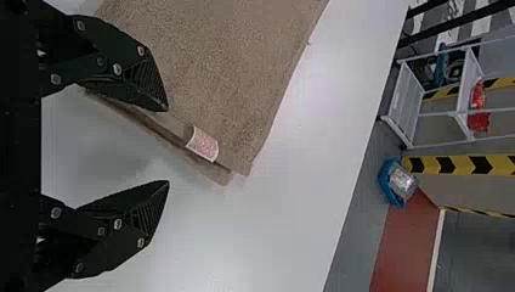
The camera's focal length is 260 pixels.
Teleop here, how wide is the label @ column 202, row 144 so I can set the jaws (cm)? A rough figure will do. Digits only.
2

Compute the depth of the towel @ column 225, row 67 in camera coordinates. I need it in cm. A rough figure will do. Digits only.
25

